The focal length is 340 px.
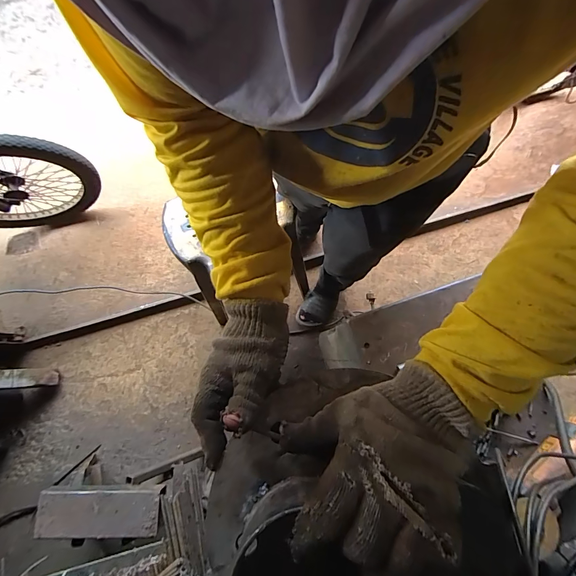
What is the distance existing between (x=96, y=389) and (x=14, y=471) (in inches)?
13.03

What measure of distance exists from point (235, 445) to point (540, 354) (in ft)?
0.820

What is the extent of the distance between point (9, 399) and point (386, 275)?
129.9 centimetres

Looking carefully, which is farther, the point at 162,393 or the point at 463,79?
the point at 162,393

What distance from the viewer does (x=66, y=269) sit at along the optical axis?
4.074ft

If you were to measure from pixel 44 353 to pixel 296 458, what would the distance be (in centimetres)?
117.3

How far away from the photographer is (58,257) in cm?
125.6

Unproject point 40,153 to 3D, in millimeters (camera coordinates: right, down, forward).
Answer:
(-705, -385, 961)

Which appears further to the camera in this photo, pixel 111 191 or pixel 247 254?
pixel 111 191

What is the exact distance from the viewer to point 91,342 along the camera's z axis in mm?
1149

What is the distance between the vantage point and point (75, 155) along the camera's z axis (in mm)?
1016

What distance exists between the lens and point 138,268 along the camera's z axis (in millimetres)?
1234

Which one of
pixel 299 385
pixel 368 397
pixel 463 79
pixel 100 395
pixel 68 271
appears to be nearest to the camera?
pixel 463 79

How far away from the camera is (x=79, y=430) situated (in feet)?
3.574

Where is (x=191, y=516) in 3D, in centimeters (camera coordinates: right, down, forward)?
(-19.1, 45.3, 66.8)

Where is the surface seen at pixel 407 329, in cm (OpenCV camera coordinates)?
(23.2, 8.1, 65.7)

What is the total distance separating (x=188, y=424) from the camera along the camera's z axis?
110.2cm

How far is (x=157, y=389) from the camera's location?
44.39 inches

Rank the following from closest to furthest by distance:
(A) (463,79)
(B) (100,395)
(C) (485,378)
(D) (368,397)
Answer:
(A) (463,79) → (C) (485,378) → (D) (368,397) → (B) (100,395)

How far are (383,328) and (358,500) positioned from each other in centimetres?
45.9

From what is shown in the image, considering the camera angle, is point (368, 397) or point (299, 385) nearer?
point (368, 397)

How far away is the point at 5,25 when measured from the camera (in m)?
1.803

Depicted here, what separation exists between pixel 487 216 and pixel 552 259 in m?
1.244
